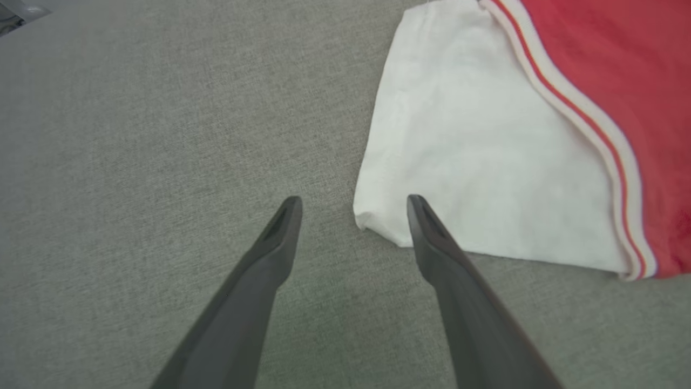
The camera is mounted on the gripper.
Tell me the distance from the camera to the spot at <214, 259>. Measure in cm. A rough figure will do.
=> about 12 cm
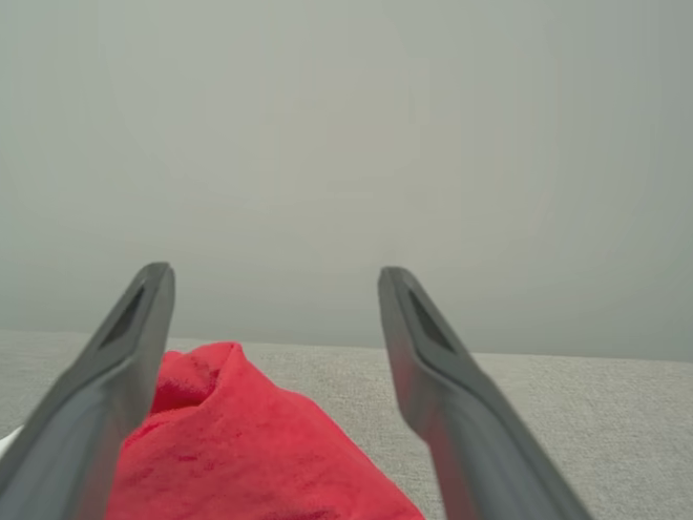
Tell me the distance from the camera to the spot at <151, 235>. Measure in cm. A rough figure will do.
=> about 60 cm
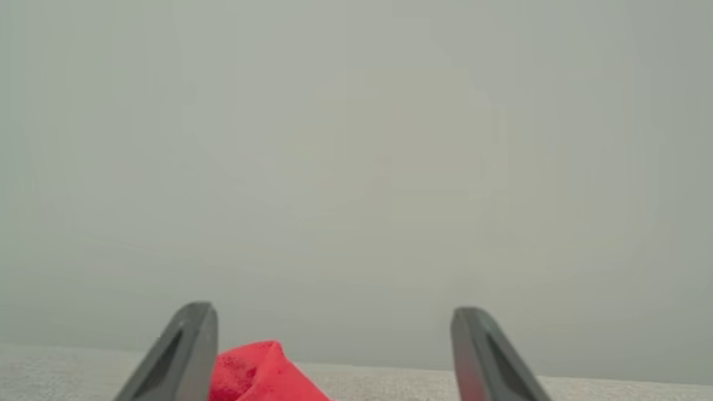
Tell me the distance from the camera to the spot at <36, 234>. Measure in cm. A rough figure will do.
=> about 66 cm
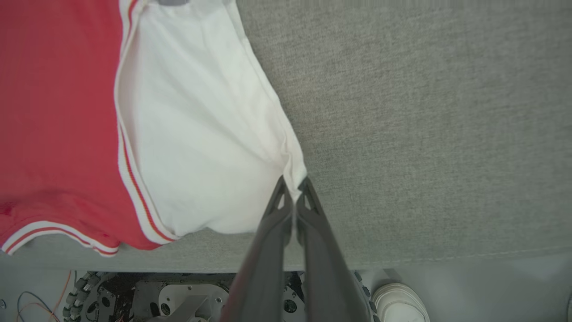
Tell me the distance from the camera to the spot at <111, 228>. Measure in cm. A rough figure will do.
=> about 16 cm
